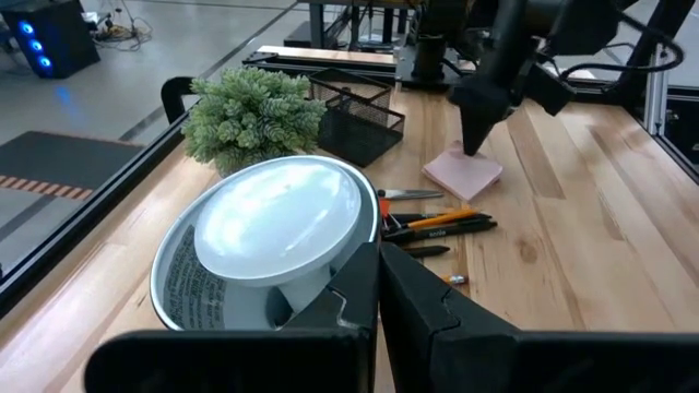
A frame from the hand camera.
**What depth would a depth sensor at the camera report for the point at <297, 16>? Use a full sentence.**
The point at <297, 16> sits 393.5 cm from the camera.

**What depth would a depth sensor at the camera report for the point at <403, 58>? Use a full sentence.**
The point at <403, 58> sits 74.7 cm from the camera.

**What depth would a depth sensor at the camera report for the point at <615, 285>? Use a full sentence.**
The point at <615, 285> sits 34.5 cm from the camera.

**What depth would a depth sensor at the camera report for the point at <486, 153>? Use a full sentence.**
The point at <486, 153> sits 52.5 cm from the camera.

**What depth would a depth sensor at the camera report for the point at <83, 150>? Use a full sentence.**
The point at <83, 150> sits 197.2 cm from the camera.

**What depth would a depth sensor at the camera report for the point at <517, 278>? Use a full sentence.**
The point at <517, 278> sits 34.9 cm from the camera.

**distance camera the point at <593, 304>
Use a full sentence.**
The range from the camera to the point at <593, 304> is 32.8 cm.

